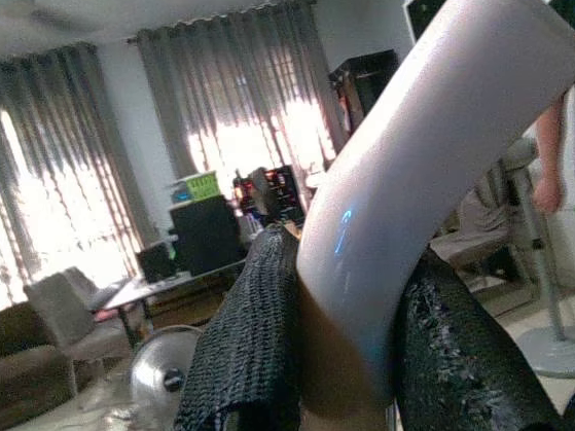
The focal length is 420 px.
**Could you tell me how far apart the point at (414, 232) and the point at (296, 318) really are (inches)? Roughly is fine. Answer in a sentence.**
The real-world distance between the point at (414, 232) and the point at (296, 318) is approximately 1 in.

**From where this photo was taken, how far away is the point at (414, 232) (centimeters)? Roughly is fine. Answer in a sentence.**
The camera sees the point at (414, 232) at a depth of 7 cm.

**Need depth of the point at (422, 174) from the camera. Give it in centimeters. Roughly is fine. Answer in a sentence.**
The point at (422, 174) sits 7 cm from the camera.

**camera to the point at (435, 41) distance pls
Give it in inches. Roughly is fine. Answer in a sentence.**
In this image, the depth of the point at (435, 41) is roughly 3 in.

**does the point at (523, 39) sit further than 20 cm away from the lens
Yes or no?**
no

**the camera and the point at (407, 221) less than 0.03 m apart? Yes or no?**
no

